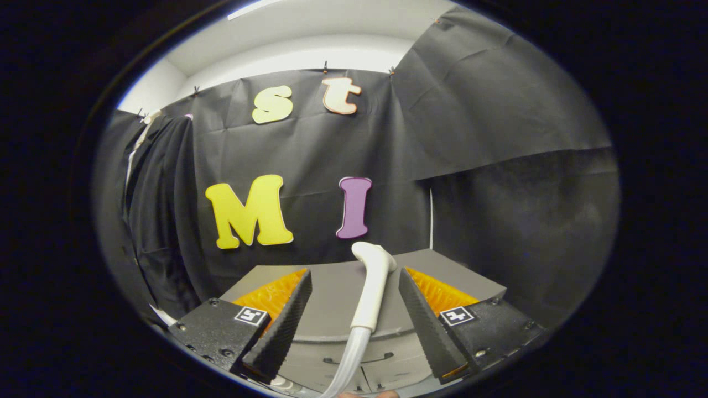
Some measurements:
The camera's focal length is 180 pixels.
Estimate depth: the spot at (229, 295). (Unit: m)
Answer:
Relative to the camera, the spot at (229, 295) sits at a depth of 0.241 meters.
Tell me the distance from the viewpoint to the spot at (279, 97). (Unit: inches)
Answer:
The spot at (279, 97) sits 25.3 inches from the camera.
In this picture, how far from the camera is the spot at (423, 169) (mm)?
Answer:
Along the camera's viewing axis, the spot at (423, 169) is 633 millimeters out.
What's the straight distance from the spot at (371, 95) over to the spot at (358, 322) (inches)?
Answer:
The straight-line distance between the spot at (371, 95) and the spot at (358, 322) is 37.6 inches.
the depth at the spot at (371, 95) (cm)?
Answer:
The depth of the spot at (371, 95) is 73.0 centimeters.
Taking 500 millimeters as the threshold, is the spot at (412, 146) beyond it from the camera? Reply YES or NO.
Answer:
YES
